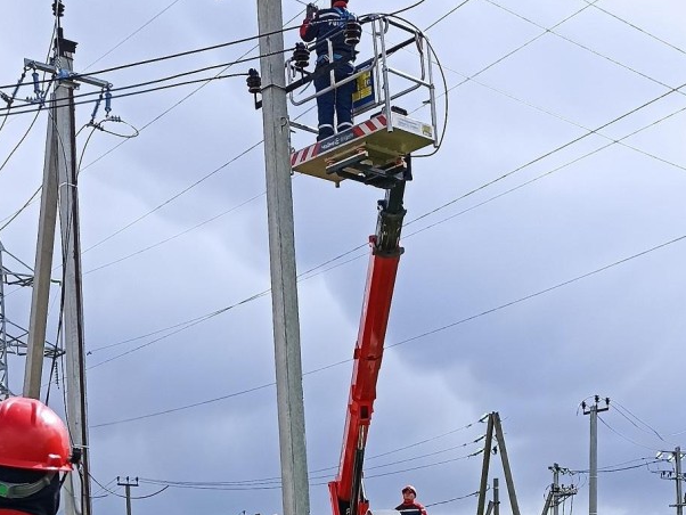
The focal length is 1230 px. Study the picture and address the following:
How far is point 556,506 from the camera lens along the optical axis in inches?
2014

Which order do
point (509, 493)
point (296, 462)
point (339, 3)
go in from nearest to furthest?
1. point (296, 462)
2. point (339, 3)
3. point (509, 493)

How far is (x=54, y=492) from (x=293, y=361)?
10.7m

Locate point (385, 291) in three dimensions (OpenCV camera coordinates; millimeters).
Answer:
(603, 477, 17685)

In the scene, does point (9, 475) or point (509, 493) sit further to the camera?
point (509, 493)

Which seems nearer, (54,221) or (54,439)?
(54,439)

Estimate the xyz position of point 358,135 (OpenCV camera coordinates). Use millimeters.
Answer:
(187, -1510, 15225)

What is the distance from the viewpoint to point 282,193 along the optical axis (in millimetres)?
14452

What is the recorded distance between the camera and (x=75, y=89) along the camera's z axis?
18.0m

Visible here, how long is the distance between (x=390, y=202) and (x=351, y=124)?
176 centimetres

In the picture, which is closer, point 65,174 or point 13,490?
point 13,490

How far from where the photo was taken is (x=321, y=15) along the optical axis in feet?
52.4

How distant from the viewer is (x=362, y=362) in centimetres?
1814

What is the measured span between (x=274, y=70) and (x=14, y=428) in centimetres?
1171

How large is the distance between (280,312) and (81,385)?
3.53m

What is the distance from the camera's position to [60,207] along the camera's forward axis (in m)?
17.4

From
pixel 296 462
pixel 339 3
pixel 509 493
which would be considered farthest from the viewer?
pixel 509 493

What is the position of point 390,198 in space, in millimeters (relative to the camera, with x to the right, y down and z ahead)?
(635, -795, 16754)

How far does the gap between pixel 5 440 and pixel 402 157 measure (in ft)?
42.5

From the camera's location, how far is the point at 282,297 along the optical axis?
14.2m

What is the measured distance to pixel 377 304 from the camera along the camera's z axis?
17.8m

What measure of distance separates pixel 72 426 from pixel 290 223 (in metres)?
4.30

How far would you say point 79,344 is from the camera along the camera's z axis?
1659 centimetres
